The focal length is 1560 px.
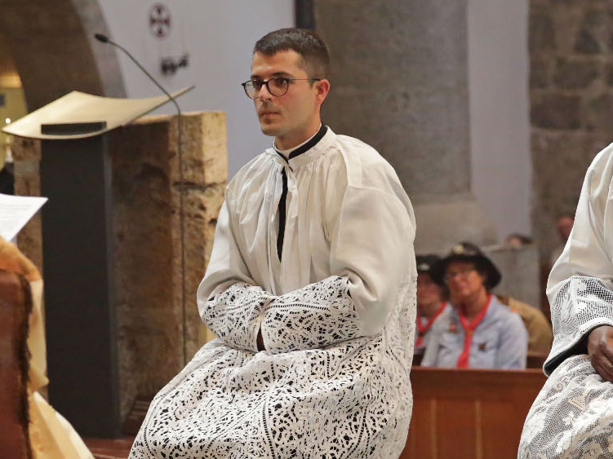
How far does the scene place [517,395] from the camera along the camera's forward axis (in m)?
5.29

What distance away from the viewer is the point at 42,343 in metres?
2.31

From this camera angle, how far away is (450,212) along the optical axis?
29.5 feet

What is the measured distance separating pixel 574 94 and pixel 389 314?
9368 millimetres

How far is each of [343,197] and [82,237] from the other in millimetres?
1877

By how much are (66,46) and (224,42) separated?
1134mm

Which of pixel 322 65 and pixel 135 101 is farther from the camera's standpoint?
pixel 135 101

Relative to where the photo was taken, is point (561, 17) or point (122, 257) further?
point (561, 17)

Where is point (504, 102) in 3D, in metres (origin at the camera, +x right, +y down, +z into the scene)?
(1.63, -1.04, 12.81)

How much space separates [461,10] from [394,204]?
17.3 feet

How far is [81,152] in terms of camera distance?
5488 mm

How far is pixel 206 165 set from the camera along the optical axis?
5.48m

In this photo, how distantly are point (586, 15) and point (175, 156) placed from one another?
794 cm

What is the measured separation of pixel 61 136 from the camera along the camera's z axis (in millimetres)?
5451

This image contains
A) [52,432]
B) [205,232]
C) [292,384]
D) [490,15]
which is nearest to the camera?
[52,432]

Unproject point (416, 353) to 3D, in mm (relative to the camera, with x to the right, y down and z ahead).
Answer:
(470, 529, 6655)

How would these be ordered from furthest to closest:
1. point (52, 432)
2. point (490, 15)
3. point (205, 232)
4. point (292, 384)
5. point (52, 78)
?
point (490, 15)
point (52, 78)
point (205, 232)
point (292, 384)
point (52, 432)

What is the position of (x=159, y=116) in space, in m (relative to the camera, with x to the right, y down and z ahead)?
(-0.52, -0.40, 5.58)

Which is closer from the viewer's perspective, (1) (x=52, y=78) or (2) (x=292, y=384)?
(2) (x=292, y=384)

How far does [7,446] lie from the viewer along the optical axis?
2.16 meters

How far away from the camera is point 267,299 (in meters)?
3.84

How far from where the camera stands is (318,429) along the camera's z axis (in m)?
3.57

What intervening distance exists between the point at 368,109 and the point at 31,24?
1.95 metres
